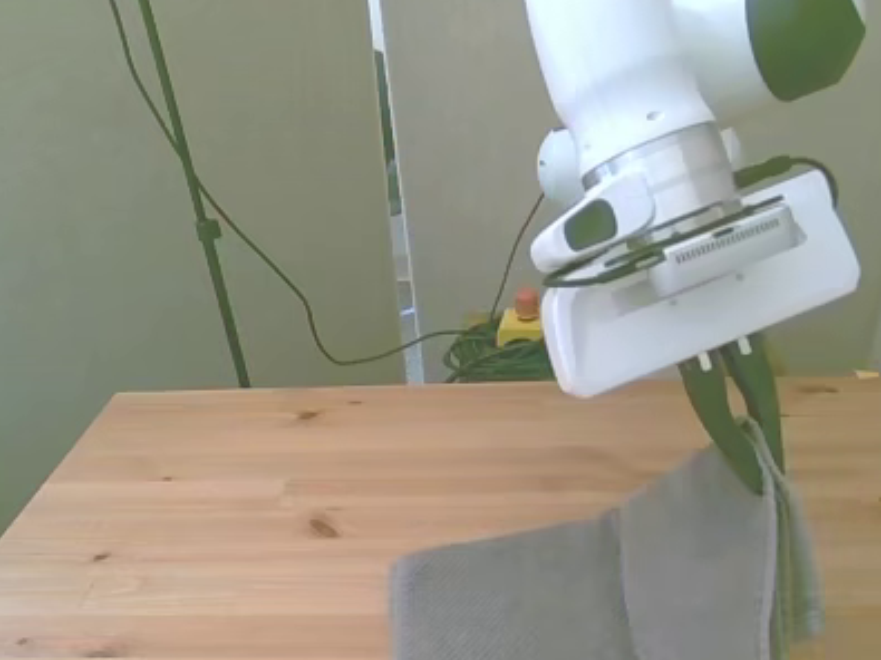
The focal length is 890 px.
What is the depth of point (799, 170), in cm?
55.3
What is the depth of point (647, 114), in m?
0.501
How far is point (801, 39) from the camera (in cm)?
52.0
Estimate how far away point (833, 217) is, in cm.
54.2
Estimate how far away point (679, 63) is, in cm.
50.6
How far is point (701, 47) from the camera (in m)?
0.547
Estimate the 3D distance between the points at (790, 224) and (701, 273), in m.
0.064
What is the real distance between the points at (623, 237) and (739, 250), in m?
0.080
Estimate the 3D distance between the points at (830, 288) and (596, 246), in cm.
15.3
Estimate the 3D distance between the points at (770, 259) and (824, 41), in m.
0.129
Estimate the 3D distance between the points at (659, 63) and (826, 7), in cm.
10.9
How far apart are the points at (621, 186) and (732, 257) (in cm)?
8.6
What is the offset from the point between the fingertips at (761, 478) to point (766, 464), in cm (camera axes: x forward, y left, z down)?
-0.7, -0.1, -0.9
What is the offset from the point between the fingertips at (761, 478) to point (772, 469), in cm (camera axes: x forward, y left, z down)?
-1.1, -0.4, -0.6
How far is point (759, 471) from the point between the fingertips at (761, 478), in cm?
1.4
